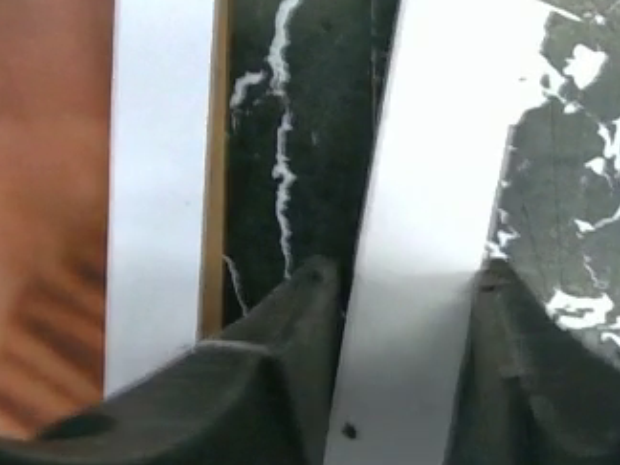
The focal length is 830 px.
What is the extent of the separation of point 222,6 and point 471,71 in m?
0.04

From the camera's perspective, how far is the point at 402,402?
0.458ft

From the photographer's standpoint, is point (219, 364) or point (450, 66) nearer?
point (219, 364)

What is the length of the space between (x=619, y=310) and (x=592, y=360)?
6.5 cm

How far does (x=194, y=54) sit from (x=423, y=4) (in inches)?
1.53

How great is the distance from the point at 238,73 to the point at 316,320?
0.05 metres

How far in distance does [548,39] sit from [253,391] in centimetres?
8.7

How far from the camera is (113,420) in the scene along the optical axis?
80 millimetres

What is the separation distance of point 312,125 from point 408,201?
26 millimetres

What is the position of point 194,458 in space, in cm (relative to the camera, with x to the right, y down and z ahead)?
(-0.8, 1.7, 6.4)

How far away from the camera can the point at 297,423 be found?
0.10 metres

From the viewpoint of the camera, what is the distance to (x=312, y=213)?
15.2 cm

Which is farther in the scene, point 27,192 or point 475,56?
point 27,192

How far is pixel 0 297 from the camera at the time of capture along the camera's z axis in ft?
0.50

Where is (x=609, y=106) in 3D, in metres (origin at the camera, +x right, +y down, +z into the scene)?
(0.054, -0.023, 0.144)

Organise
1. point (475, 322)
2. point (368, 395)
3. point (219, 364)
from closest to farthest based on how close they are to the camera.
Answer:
point (219, 364) → point (475, 322) → point (368, 395)

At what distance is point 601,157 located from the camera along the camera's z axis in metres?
0.15

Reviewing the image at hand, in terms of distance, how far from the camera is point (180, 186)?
14.3 centimetres

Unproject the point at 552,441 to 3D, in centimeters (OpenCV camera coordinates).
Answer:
(1.9, 1.6, 6.2)

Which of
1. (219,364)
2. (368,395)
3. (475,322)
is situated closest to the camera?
(219,364)

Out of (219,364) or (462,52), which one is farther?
(462,52)

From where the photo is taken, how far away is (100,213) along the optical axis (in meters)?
0.15

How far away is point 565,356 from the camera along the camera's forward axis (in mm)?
94
